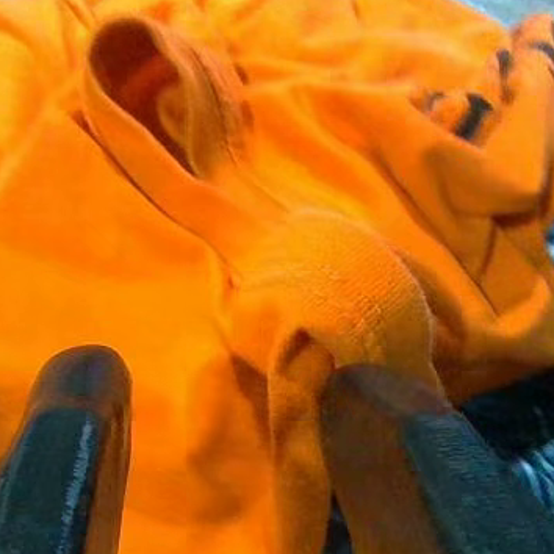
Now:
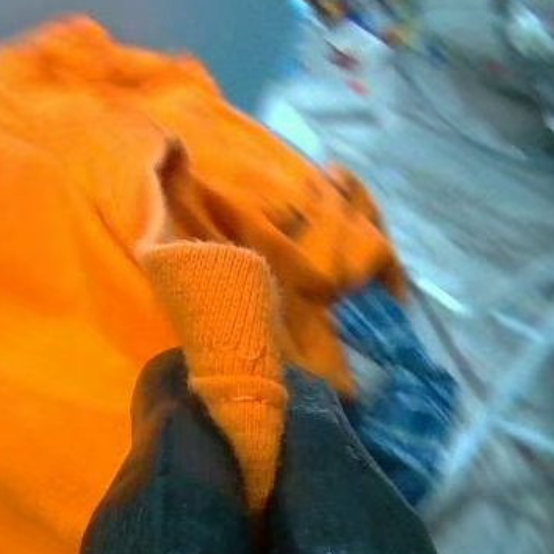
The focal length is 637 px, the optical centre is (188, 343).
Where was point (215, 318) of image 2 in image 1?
moved
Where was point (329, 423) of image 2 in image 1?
on the gripper
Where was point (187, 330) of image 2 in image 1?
moved
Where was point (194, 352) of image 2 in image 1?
moved
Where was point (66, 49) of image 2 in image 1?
out of view
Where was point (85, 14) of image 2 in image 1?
out of view
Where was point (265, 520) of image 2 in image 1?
on the gripper
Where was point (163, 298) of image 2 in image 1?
moved
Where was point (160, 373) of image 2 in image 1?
on the gripper
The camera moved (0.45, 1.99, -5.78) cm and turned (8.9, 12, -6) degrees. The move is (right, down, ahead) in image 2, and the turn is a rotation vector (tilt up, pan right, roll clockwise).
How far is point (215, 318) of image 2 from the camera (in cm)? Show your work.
Match in image 1: it moved, so can't triangulate
Depth by eye ≈ 7.1 cm
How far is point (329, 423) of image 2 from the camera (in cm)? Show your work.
Match in image 1: it moves with the camera, so can't triangulate
Depth by eye ≈ 6.7 cm
